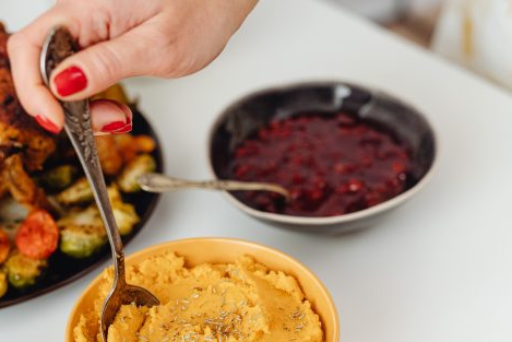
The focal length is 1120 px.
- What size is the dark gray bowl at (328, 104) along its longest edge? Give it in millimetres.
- 160 millimetres
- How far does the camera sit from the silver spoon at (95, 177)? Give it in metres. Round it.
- 0.61 metres
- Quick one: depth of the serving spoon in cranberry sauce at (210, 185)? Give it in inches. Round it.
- 29 inches
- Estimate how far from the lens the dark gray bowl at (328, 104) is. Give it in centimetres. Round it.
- 82 centimetres
